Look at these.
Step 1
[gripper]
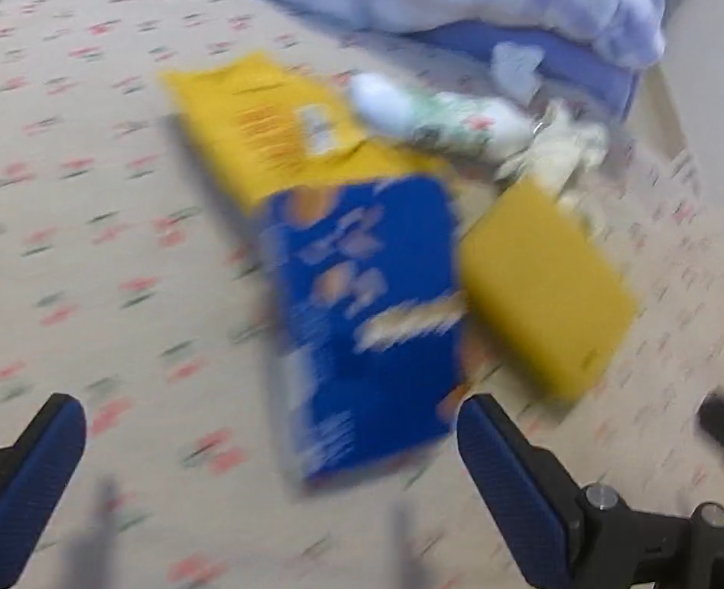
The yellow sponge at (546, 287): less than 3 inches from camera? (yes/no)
no
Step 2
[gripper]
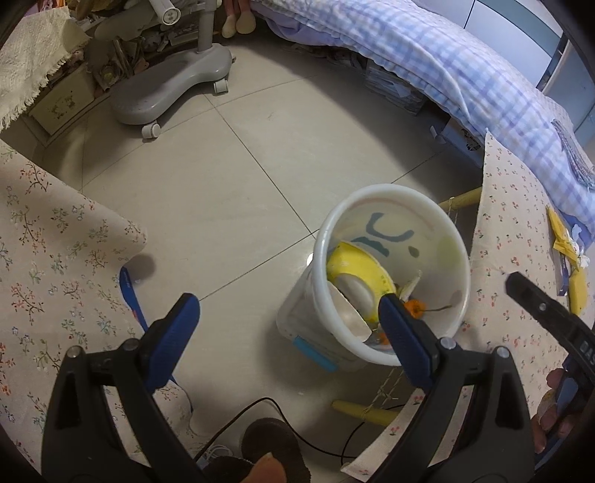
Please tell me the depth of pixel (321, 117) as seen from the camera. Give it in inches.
27.8
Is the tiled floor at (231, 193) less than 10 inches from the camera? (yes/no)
no
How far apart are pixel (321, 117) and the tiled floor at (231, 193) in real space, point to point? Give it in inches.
16.3
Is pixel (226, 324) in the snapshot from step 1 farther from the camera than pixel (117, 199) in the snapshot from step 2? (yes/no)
no
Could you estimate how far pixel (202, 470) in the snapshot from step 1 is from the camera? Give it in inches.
5.8
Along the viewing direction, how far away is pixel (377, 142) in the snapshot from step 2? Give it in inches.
26.6
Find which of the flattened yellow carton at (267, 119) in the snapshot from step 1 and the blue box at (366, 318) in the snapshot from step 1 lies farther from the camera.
flattened yellow carton
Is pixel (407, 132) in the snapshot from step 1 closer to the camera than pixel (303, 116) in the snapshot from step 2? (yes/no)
yes
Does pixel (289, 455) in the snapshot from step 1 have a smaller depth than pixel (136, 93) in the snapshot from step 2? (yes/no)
yes
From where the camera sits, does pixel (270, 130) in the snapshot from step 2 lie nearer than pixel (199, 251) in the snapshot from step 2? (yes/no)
no
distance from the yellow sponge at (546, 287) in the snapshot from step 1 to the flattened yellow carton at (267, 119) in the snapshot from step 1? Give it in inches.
5.3
